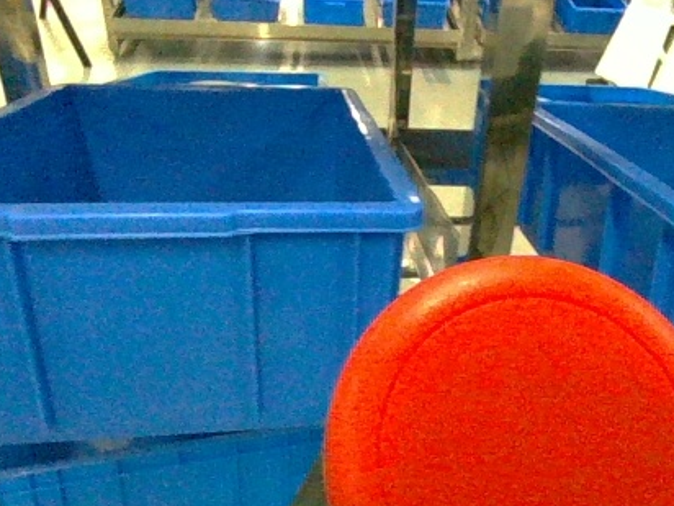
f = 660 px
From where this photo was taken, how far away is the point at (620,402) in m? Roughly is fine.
0.06
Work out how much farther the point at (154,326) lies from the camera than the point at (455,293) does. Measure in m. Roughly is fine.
0.36
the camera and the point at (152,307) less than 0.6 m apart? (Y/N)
Y.
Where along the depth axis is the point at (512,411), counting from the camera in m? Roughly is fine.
0.06
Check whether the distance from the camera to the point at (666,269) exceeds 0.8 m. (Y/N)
N.
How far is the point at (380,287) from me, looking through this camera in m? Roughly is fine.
0.42
